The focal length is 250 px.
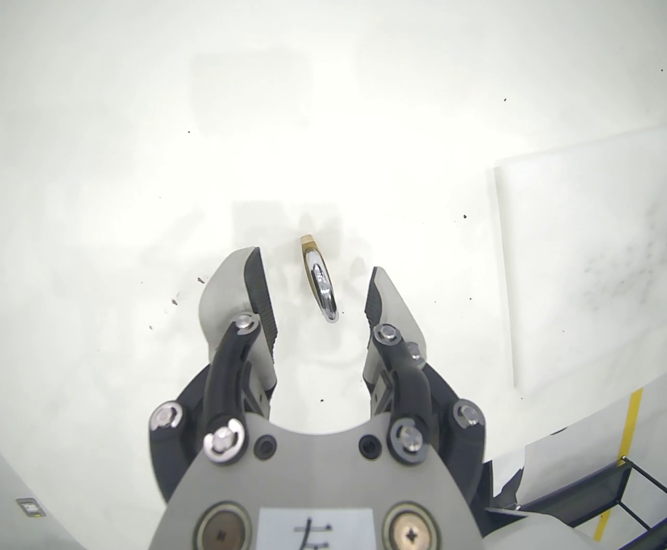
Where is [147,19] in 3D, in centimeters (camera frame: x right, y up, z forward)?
(-9.9, 14.4, 12.4)

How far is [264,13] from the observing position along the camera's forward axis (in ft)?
0.430

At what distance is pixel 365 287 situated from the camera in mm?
179

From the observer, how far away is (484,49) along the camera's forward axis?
5.89 inches

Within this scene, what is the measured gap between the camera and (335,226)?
166mm

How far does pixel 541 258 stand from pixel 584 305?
0.239ft

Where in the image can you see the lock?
(319, 284)

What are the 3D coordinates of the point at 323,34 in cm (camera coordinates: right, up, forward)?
(-0.1, 14.1, 13.8)

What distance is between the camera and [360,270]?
176 mm

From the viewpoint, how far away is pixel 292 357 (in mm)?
187

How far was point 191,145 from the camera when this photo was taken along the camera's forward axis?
0.144 metres

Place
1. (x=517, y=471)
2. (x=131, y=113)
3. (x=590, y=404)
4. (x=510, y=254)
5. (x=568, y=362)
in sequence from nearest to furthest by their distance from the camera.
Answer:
1. (x=131, y=113)
2. (x=510, y=254)
3. (x=568, y=362)
4. (x=590, y=404)
5. (x=517, y=471)

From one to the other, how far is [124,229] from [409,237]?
18.5cm

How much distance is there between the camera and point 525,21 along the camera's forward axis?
0.148 m

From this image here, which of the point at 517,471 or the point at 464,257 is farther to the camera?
the point at 517,471

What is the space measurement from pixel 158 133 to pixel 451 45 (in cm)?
18.8

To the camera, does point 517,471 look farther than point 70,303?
Yes

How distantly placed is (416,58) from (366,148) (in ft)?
0.205
